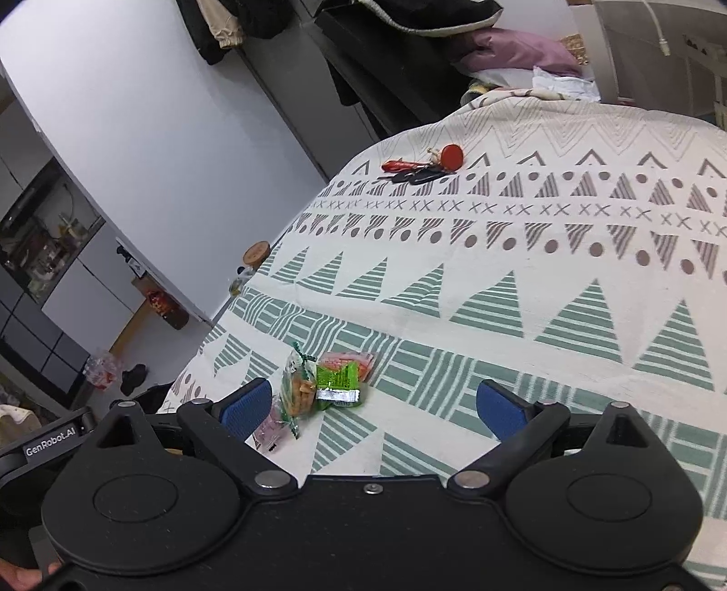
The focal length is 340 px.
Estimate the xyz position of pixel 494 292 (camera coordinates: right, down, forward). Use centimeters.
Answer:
(10.8, -0.5, 28.9)

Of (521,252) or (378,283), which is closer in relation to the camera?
(521,252)

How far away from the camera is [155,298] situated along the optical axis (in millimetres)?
1519

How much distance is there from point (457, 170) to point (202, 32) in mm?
1244

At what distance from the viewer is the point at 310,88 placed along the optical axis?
1.217 metres

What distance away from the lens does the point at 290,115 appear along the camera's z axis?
1.420 metres

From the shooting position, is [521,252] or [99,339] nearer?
[521,252]

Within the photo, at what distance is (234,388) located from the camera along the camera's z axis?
0.401m

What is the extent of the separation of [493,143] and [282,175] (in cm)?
128.2

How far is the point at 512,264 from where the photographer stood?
300 millimetres

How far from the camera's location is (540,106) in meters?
0.411

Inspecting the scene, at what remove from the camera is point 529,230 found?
31.3cm

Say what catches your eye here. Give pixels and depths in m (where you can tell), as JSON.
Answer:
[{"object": "purple packet", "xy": [268, 430]}, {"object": "cookie packet", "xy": [300, 391], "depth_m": 0.298}, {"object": "bright green packet", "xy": [339, 384], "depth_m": 0.288}, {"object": "orange packet", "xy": [365, 367], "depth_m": 0.302}, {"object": "red tag", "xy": [452, 157], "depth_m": 0.460}]

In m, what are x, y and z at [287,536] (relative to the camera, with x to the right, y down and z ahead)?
(-0.013, 0.037, 0.042)

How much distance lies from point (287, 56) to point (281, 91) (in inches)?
8.40

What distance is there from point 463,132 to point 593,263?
0.343 meters

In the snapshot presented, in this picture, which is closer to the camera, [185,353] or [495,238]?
[495,238]

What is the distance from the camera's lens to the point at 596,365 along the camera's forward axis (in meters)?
0.195
